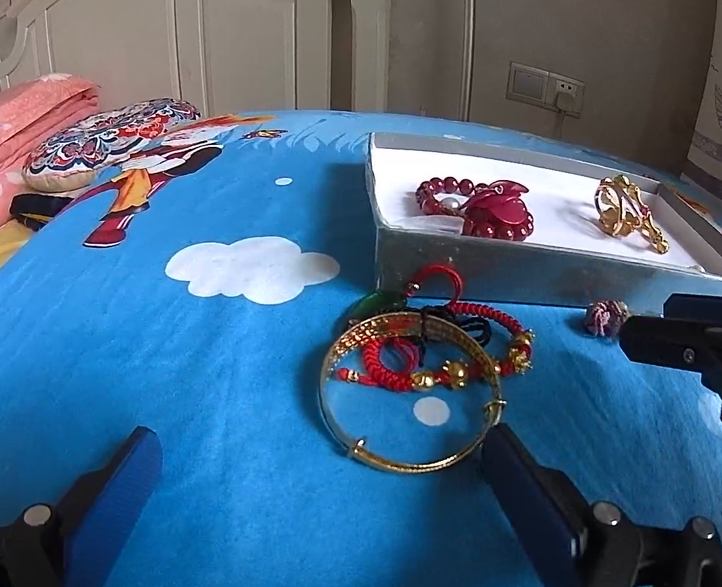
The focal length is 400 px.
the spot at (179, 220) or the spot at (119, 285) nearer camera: The spot at (119, 285)
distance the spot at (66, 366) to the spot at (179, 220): 13 cm
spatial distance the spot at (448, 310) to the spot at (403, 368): 3 cm
